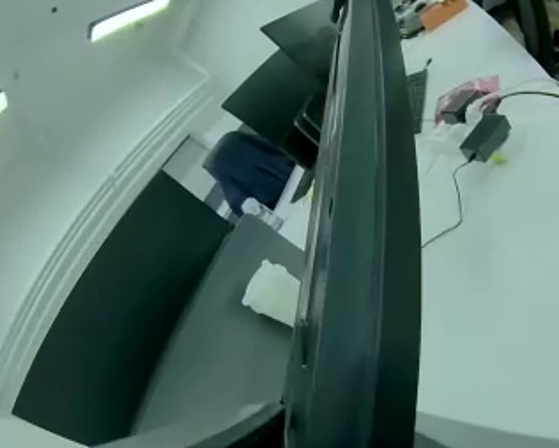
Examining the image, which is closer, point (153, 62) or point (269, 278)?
point (269, 278)

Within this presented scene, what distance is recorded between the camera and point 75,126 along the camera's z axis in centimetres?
299.7

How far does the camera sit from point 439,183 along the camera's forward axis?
0.50 metres

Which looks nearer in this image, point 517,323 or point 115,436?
point 517,323

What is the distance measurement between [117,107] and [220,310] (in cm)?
403.7

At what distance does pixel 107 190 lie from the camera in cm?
305.9

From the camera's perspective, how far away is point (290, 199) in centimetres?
129.1

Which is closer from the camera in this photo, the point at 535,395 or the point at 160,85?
the point at 535,395

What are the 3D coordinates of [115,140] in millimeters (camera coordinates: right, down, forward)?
(-2126, -1136, 3277)

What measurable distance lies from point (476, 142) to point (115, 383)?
0.81 m

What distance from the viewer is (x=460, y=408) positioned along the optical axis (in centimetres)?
22.3

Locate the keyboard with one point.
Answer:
(354, 252)

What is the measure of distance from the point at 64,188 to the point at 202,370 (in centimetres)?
342.2

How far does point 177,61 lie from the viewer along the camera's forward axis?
4.20 metres

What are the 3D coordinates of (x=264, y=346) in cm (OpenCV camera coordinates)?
(-3.3, 24.0, 49.2)

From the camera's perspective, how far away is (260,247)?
562 millimetres

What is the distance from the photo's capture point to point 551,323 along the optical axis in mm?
198

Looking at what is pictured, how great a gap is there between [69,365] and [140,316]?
0.17 meters
